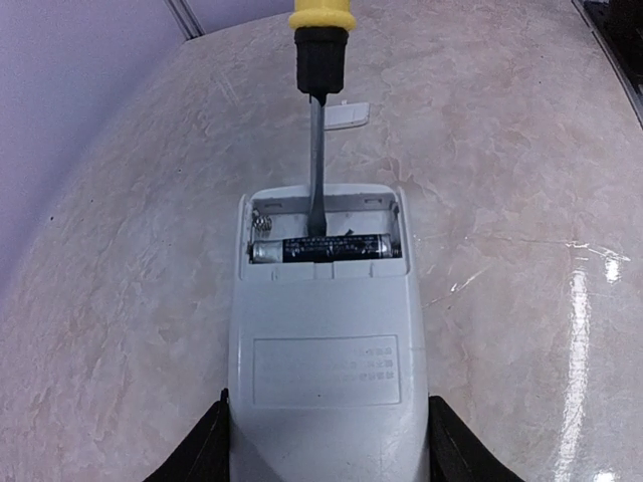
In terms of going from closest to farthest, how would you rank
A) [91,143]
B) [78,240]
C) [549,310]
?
[549,310] → [78,240] → [91,143]

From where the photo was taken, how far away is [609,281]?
16.2 centimetres

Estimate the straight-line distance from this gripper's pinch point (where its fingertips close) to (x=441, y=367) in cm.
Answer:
10.3

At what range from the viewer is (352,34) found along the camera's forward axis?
40.3cm

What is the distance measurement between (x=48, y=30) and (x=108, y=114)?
0.653 feet

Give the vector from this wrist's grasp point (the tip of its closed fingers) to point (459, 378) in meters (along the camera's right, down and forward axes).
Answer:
(0.071, 0.021, 0.074)

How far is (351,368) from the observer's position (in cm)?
8.6

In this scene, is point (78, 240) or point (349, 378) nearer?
point (349, 378)

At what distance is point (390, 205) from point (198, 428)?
0.280 ft

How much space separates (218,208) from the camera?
0.966 ft

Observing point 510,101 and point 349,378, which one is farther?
point 510,101

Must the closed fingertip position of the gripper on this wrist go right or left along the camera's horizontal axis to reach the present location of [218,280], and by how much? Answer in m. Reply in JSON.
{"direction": "left", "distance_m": 0.078}

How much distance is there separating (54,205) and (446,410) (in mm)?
572

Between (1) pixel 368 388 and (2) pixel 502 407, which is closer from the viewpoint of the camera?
(1) pixel 368 388

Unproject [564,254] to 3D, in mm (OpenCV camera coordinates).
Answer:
(147, 8, 182)

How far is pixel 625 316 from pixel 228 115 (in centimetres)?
40.5

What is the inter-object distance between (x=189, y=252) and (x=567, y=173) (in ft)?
0.975

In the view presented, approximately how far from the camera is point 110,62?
51.3 centimetres

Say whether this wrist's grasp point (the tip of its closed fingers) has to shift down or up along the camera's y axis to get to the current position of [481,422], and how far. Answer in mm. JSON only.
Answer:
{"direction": "down", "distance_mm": 41}

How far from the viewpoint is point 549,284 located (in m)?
0.176

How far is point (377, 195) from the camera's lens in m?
0.110

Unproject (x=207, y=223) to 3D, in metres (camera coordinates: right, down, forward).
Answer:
(-0.097, -0.015, 0.289)

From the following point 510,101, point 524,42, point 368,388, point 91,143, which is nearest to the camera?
point 368,388

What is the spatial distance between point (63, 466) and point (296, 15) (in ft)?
1.151

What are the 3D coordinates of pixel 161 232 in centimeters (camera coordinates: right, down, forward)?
(-14.8, -0.8, 30.4)

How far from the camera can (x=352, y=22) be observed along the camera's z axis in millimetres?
83

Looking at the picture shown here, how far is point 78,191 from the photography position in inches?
16.52
